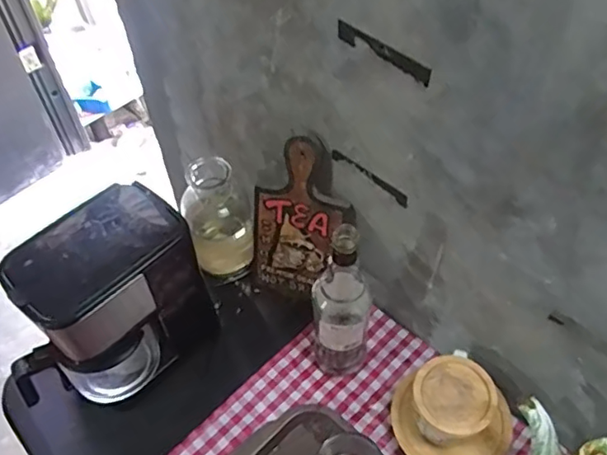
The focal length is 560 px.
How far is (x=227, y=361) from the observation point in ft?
2.820

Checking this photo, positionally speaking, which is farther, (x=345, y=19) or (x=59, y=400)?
(x=59, y=400)

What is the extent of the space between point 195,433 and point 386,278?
1.121 feet

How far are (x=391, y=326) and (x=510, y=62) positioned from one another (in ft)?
1.665

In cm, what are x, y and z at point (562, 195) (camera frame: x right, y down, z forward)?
(23.8, -2.9, 50.8)

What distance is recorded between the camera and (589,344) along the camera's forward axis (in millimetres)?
593

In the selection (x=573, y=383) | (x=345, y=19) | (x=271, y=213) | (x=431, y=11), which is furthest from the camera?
(x=271, y=213)

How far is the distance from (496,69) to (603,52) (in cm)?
9.6

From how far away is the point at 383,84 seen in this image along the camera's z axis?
60.0 cm

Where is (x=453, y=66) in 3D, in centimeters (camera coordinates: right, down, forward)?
(13.9, -14.9, 51.7)

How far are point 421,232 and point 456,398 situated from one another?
208 mm

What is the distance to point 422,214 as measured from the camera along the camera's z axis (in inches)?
26.90

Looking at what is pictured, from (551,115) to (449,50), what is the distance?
109 millimetres

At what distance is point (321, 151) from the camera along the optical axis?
2.415 feet

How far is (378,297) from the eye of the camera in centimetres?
86.2

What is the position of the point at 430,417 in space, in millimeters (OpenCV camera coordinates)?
(153, 228, 669)

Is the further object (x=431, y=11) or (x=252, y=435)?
(x=252, y=435)

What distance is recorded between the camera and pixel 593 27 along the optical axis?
401mm

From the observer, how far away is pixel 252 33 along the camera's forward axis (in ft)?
2.354

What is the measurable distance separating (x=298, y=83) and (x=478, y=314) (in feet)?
1.228

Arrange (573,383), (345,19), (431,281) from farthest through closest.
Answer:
(431,281)
(573,383)
(345,19)

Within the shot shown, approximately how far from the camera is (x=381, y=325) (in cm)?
88.2
